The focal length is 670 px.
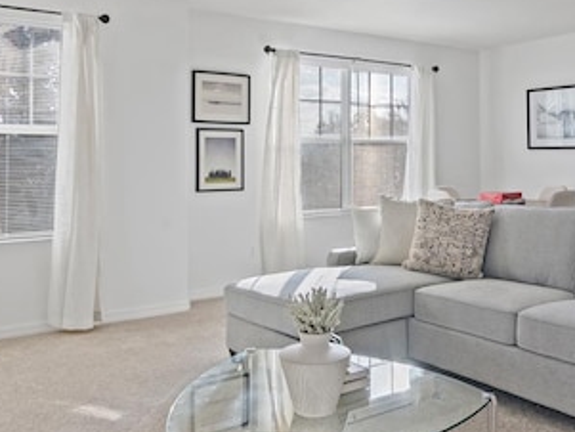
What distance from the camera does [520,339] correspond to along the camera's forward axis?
3.06m

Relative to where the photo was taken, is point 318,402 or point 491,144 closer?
point 318,402

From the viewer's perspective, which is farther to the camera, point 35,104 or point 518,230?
point 35,104

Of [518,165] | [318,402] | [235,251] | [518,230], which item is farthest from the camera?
[518,165]

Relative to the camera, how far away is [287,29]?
603 cm

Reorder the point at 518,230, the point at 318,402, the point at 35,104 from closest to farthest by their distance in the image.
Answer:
the point at 318,402
the point at 518,230
the point at 35,104

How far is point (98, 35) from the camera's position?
4.78 m

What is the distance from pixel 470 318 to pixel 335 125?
341 cm

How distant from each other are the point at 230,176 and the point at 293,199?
1.95ft

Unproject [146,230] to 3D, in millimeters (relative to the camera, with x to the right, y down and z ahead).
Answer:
(-1036, 95, 5113)

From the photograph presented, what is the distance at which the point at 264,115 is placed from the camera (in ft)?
19.5

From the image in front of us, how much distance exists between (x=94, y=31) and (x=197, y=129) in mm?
1196

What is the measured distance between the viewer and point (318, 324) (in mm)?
2216

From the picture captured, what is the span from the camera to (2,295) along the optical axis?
4655 mm

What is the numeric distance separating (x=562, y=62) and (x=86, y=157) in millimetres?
4638

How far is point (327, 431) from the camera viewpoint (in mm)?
2092

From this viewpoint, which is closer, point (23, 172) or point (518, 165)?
point (23, 172)

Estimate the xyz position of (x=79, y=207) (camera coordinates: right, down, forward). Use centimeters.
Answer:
(-140, -7, 470)

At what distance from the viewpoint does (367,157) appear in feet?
21.8

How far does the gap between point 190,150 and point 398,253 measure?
7.07ft

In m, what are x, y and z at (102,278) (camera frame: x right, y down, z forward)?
(-1.29, 0.42, 4.90)

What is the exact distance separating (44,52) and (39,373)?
85.9 inches

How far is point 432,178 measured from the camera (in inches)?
272
